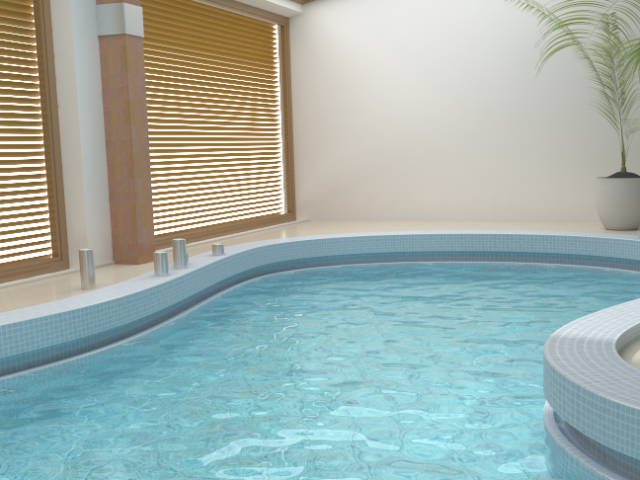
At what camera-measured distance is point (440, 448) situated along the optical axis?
3875 mm

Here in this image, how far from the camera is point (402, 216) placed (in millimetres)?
12805

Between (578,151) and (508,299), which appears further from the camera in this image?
(578,151)

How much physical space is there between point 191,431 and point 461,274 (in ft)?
17.5

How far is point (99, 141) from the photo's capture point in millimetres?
8593

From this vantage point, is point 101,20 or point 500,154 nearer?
point 101,20

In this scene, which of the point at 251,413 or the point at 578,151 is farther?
the point at 578,151

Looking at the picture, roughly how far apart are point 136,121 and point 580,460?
6.13m

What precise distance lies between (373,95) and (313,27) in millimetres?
1364

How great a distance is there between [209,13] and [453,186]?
4066 mm

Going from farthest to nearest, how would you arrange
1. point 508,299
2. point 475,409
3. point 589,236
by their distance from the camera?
1. point 589,236
2. point 508,299
3. point 475,409

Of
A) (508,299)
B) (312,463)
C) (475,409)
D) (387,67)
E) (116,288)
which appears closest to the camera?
(312,463)

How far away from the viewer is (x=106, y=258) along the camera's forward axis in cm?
870

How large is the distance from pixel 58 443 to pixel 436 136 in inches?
360

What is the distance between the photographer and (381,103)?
12746 mm

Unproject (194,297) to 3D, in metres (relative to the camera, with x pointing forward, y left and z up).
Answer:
(7.88, 1.12, -0.52)

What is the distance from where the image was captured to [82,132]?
8.36 metres

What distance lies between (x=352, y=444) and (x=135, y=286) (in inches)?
126

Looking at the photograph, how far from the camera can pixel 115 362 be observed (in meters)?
5.75

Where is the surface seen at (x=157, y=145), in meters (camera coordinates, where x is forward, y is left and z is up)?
(10.41, 1.89, 1.10)

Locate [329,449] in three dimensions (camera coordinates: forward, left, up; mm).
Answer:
(3926, -42, -948)

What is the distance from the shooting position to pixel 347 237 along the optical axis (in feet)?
33.0

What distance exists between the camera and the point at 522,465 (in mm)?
3626
